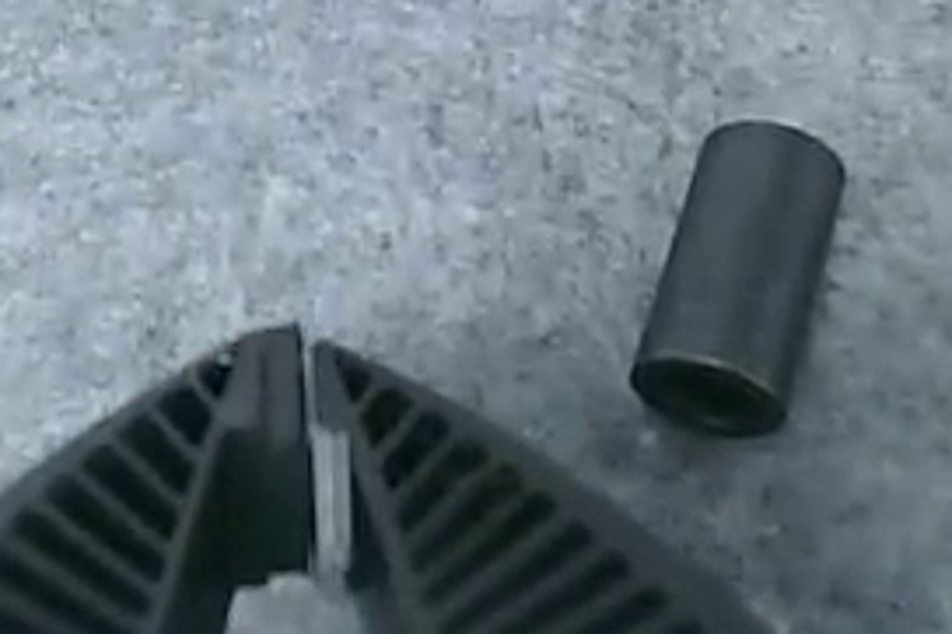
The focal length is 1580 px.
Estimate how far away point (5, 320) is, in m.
0.193
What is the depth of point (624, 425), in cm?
18.7
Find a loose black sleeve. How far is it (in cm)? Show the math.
Position in the image: (743, 278)
Opposite edges: (697, 433), (790, 128)
Apparent size = √((790 - 697)² + (433 - 128)²) = 319 px
Actual size ≈ 3.8 cm
Distance = focal length · actual size / apparent size = 1580 · 3.8 / 319 = 18.8 cm
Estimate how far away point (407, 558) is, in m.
0.098
